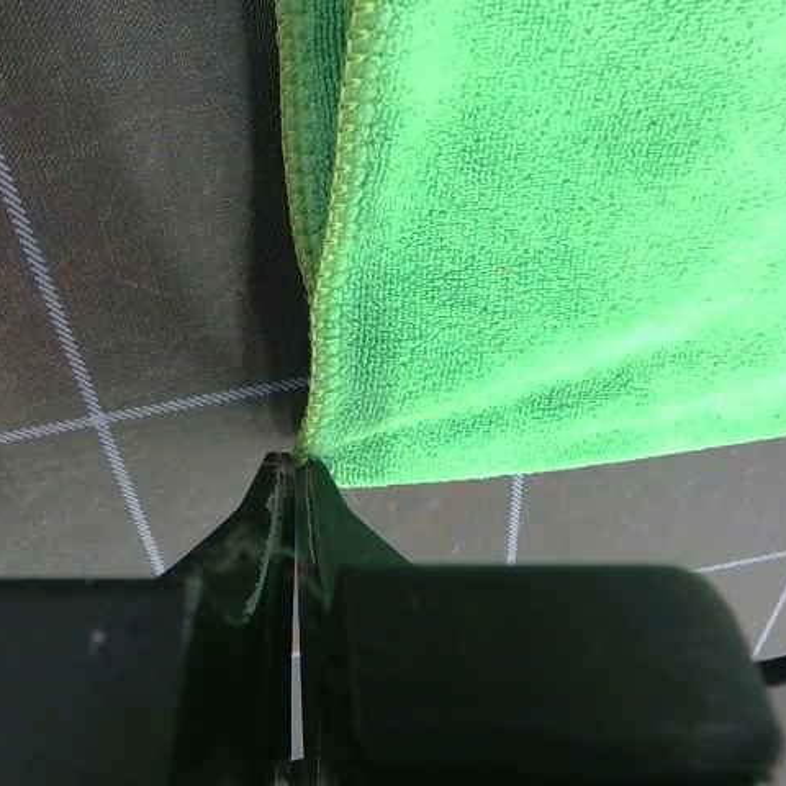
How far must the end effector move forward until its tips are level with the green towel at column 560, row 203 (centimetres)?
2.8 centimetres
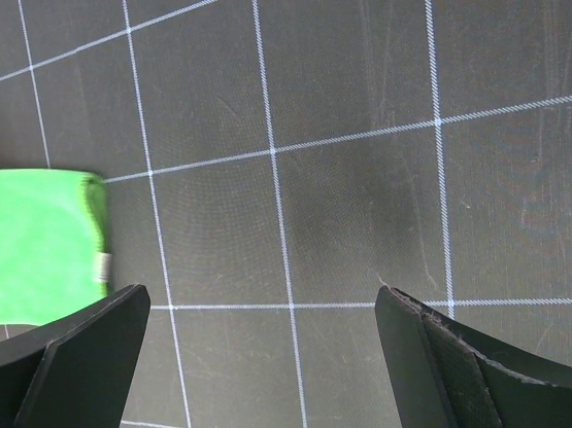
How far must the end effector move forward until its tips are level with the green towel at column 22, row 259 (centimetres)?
14.9 centimetres
